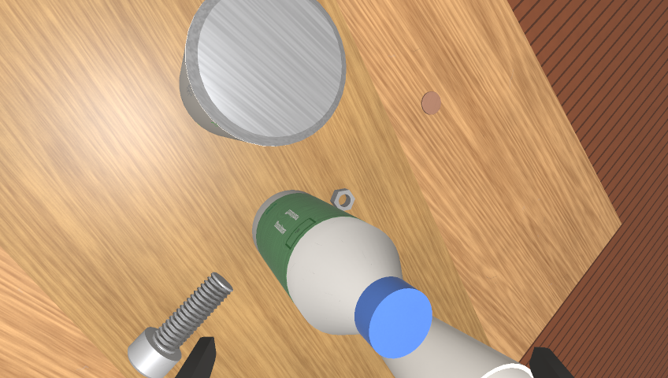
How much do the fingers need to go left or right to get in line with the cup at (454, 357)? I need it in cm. right: 7.0 cm
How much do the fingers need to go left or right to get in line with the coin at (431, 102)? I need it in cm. right: 6.8 cm
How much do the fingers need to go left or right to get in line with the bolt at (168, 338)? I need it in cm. left: 12.1 cm
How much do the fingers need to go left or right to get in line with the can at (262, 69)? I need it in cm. left: 4.0 cm
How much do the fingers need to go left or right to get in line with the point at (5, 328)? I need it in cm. left: 21.5 cm
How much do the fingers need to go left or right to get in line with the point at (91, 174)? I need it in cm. left: 16.4 cm
